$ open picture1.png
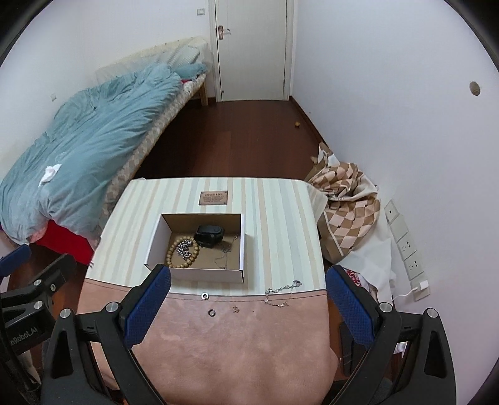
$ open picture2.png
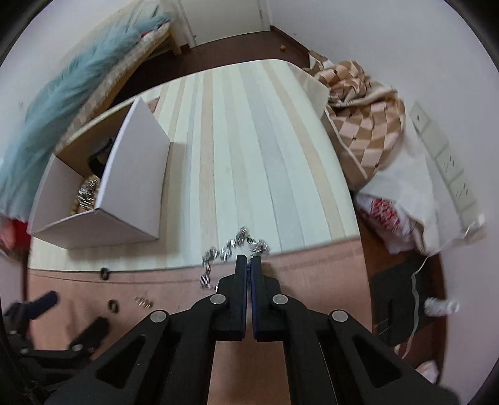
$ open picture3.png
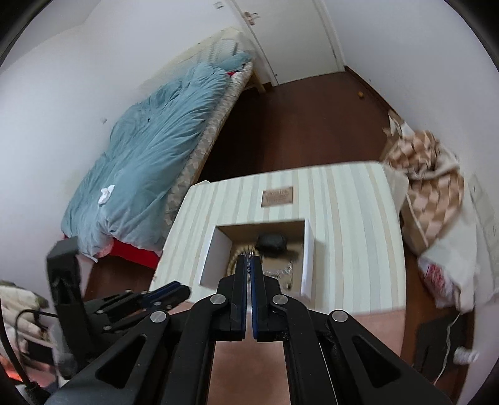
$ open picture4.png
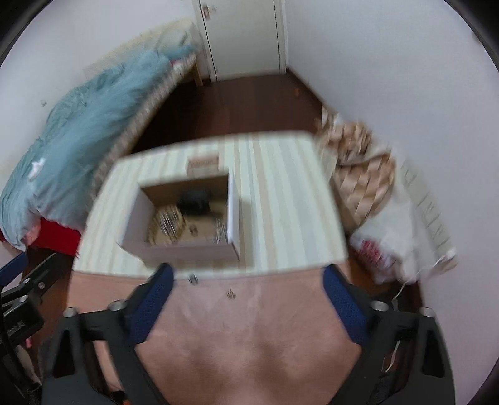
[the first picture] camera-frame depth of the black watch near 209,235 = 37.7 centimetres.
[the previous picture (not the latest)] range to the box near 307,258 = 25.6 centimetres.
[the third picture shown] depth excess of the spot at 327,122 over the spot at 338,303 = 93.9 centimetres.
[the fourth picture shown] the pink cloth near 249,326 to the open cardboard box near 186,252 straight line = 13.7 centimetres.
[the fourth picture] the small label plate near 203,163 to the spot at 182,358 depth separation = 20.8 centimetres.
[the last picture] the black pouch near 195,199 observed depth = 29.3 centimetres.
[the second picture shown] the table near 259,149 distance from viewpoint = 17.4 centimetres.
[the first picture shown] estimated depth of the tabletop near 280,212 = 46.6 centimetres.
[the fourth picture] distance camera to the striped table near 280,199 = 34.0 centimetres.
